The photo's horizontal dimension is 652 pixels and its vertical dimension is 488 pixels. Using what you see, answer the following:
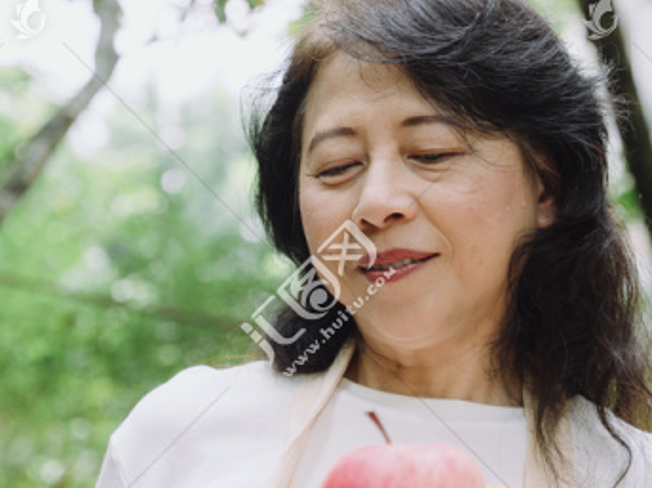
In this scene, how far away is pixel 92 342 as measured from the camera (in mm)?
2734

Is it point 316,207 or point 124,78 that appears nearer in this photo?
point 316,207

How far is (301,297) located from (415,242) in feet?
0.66

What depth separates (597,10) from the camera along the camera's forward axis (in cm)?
118

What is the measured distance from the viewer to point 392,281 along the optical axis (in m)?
0.88

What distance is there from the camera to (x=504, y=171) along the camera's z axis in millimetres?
930

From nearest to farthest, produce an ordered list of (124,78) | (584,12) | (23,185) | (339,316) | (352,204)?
1. (352,204)
2. (339,316)
3. (124,78)
4. (23,185)
5. (584,12)

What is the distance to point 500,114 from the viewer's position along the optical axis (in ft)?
3.08

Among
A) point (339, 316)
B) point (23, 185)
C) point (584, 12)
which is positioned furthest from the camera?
point (584, 12)

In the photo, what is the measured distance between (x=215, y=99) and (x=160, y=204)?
1531 millimetres

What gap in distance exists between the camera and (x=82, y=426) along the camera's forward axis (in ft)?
8.58

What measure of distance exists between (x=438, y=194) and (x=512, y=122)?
0.37 ft

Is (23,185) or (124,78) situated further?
(23,185)

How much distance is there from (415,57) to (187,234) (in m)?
1.97

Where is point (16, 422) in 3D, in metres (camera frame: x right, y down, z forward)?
(-0.71, 0.41, 2.87)

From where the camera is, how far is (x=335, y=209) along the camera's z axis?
2.90 ft

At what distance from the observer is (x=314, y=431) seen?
0.99 meters

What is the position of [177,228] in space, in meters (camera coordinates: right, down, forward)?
(-0.34, -0.03, 2.84)

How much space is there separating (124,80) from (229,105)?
0.14 m

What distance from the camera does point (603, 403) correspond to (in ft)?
3.28

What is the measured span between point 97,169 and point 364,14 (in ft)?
8.49

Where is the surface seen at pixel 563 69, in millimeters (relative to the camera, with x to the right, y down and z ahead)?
(186, -137, 993)

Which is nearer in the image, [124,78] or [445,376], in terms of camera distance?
[445,376]
